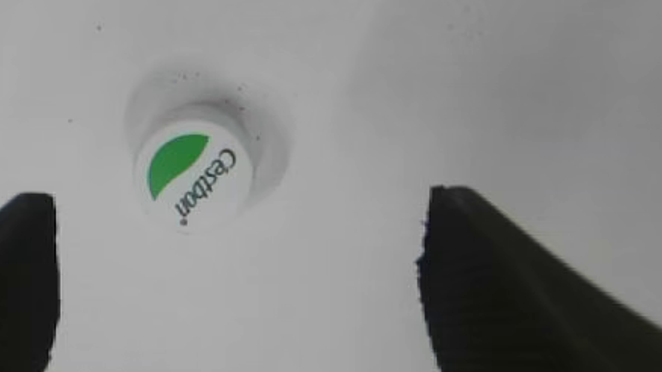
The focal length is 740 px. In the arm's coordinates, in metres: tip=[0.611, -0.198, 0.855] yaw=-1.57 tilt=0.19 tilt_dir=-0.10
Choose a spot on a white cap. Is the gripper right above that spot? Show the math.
White cap: pixel (194, 164)
Going straight down, the gripper lands at: (235, 130)
Offset right in the image ≈ -0.010 m
Offset up in the image ≈ -0.008 m
Image right, in the arm's axes = (cos(yaw), sin(yaw)) = (cos(-1.57), sin(-1.57)) = (0.001, -1.000)
Image up, in the arm's axes = (-sin(yaw), cos(yaw)) = (1.000, 0.001)
Move = offset right · image right + offset up · image up = -0.010 · (0.001, -1.000) + (-0.008) · (1.000, 0.001) = (-0.008, 0.010) m
New position = tip + move = (0.611, -0.198) + (-0.008, 0.010) = (0.603, -0.188) m
Length of the move = √((-0.008)² + 0.010²) = 0.013 m
Lined up (within 0.02 m)? 0.013 < 0.02, so yes
